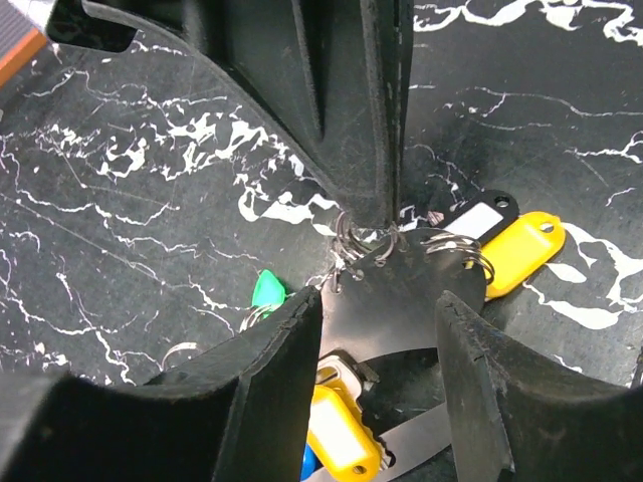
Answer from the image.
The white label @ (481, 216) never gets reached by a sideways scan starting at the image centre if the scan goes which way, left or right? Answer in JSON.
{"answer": "left"}

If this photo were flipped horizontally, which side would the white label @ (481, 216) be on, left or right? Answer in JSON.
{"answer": "left"}

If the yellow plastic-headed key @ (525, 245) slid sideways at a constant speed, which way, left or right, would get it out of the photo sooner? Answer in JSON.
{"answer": "right"}

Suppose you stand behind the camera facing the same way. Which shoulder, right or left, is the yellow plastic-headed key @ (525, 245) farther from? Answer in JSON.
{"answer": "left"}

